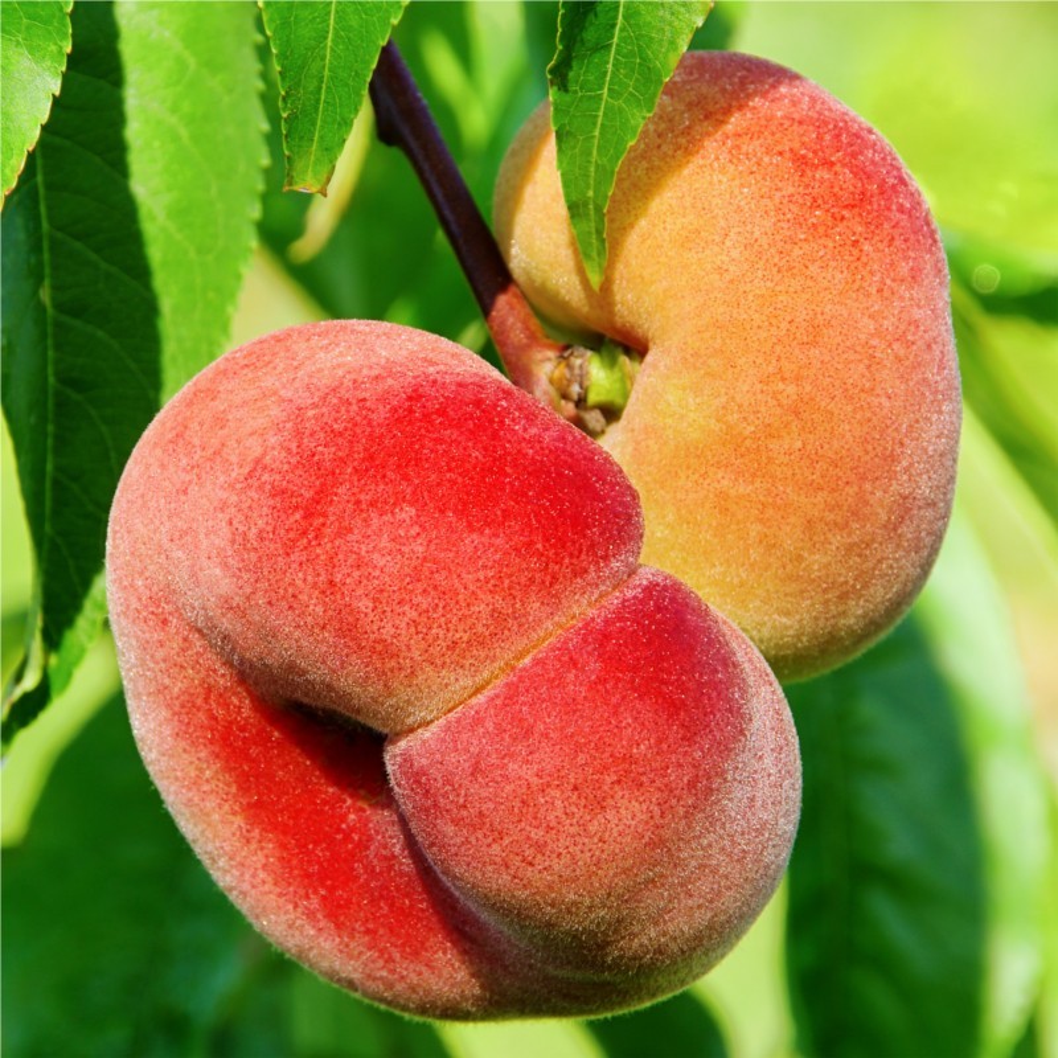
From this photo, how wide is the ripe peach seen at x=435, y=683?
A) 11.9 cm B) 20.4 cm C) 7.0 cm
C) 7.0 cm
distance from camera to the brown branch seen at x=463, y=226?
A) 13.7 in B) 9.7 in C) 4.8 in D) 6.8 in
B) 9.7 in
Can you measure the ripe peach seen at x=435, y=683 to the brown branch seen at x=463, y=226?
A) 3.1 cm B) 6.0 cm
B) 6.0 cm
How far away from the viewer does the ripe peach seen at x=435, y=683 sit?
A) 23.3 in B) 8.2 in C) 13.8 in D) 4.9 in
B) 8.2 in
